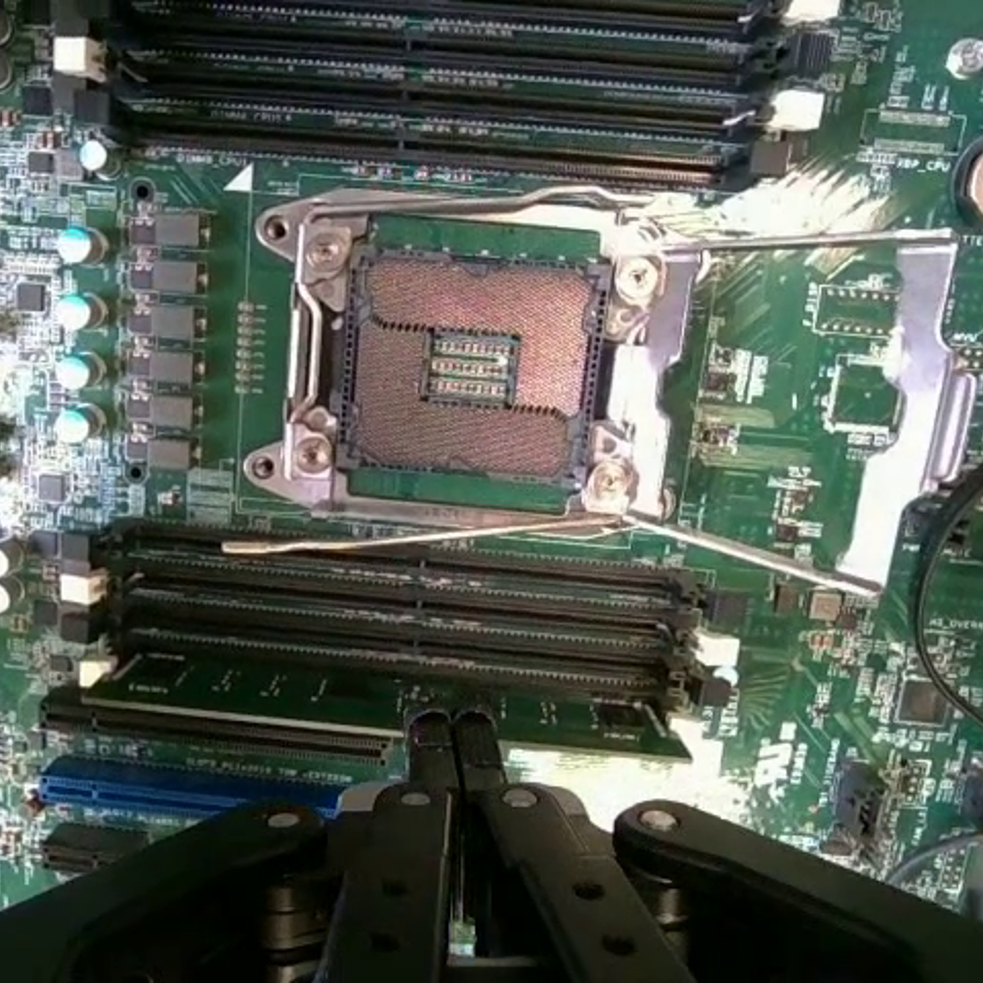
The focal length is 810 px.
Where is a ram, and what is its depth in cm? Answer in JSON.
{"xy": [355, 699], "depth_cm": 18.8}
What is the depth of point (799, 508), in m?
0.19
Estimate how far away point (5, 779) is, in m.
0.22
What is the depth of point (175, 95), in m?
0.18
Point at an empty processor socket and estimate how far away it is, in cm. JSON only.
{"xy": [465, 367], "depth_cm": 18.7}
